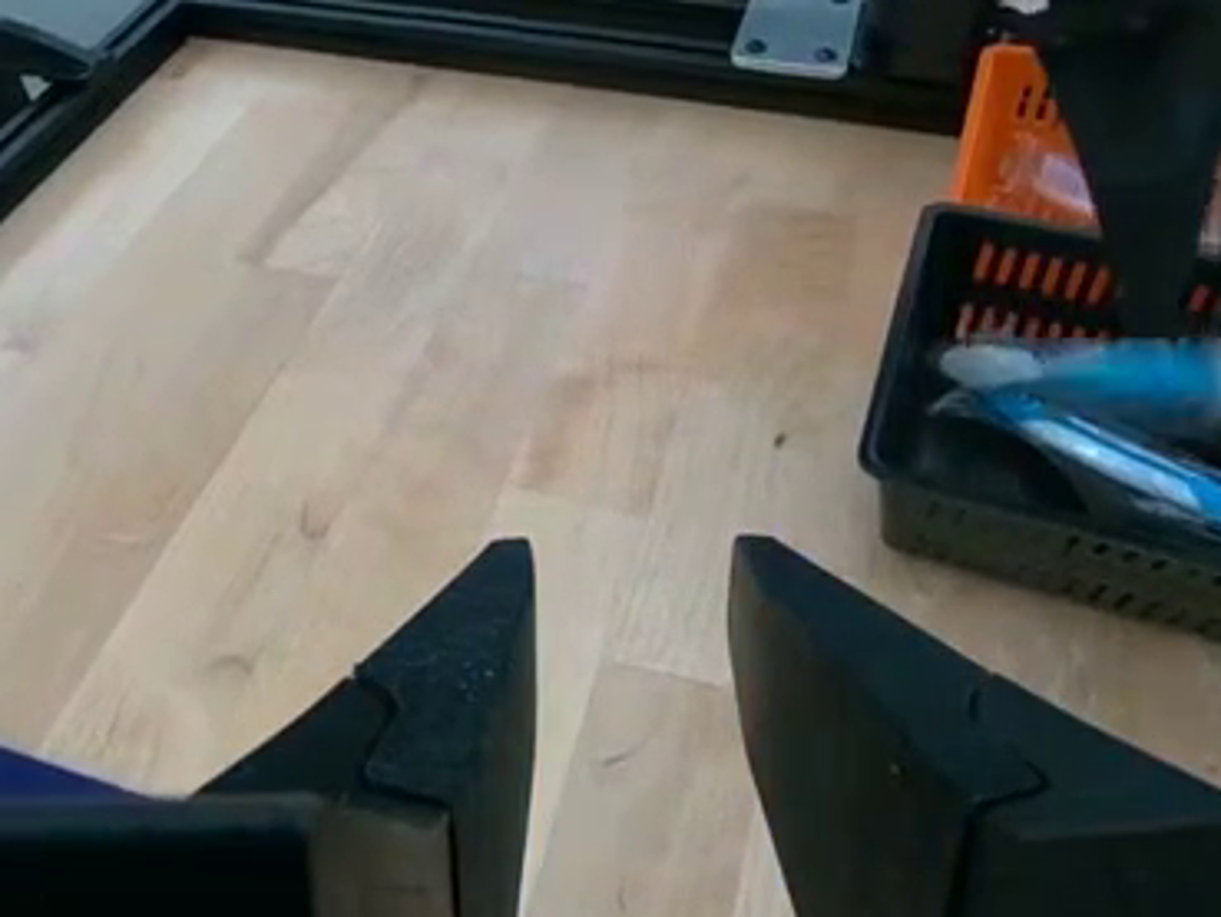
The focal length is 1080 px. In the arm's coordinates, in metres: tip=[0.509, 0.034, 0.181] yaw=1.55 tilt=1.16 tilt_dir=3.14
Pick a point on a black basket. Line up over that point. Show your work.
Black basket: at (1004, 276)
Spot straight below the gripper: below the image
Gap right in the image ≈ 0.135 m
Gap up in the image ≈ 0.200 m
Image right, in the arm's axes = (cos(yaw), sin(yaw)) = (cos(1.55), sin(1.55)) = (0.021, 1.000)
Image up, in the arm's axes = (-sin(yaw), cos(yaw)) = (-1.000, 0.021)
Move = gap right × image right + gap up × image up = 0.135 × (0.021, 1.000) + 0.200 × (-1.000, 0.021) = (-0.197, 0.139) m
Target = tip + move = (0.509, 0.034) + (-0.197, 0.139) = (0.312, 0.173) m
Length of the move = √((-0.197)² + 0.139²) = 0.241 m
Lined up before the move (within 0.02 m)? 0.241 ≥ 0.02, so no
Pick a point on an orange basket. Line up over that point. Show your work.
Orange basket: at (1034, 147)
Spot straight below the gripper: below the image
Gap right in the image ≈ 0.177 m
Gap up in the image ≈ 0.289 m
Image right, in the arm's axes = (cos(yaw), sin(yaw)) = (cos(1.55), sin(1.55)) = (0.021, 1.000)
Image up, in the arm's axes = (-sin(yaw), cos(yaw)) = (-1.000, 0.021)
Move = gap right × image right + gap up × image up = 0.177 × (0.021, 1.000) + 0.289 × (-1.000, 0.021) = (-0.285, 0.183) m
Target = tip + move = (0.509, 0.034) + (-0.285, 0.183) = (0.224, 0.217) m
Length of the move = √((-0.285)² + 0.183²) = 0.339 m
Lined up before the move (within 0.02 m)? 0.339 ≥ 0.02, so no
